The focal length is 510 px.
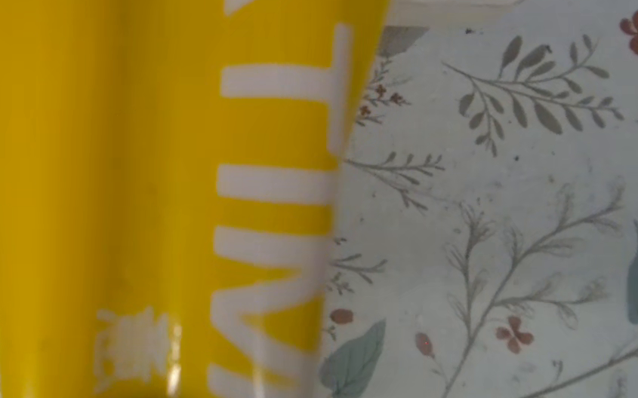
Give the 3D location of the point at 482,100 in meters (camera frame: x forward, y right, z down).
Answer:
(0.233, 0.061, -0.038)

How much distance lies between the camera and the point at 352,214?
0.715 feet

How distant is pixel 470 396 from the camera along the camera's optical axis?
223mm

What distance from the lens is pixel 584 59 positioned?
0.24 meters

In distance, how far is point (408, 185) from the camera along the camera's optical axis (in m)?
0.22

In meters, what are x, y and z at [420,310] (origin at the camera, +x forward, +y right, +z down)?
(0.221, 0.035, 0.039)

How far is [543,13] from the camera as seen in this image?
0.24 meters

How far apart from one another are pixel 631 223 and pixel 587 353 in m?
0.05

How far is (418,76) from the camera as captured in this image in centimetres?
22.7

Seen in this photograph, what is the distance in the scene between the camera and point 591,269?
237 mm

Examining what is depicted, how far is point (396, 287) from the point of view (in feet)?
0.72

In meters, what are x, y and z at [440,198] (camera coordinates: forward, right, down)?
(0.226, 0.044, -0.001)

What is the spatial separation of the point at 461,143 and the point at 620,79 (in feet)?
0.22

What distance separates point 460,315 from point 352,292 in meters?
0.04

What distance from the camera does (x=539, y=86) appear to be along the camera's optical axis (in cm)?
23.8

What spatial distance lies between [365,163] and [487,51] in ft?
0.22
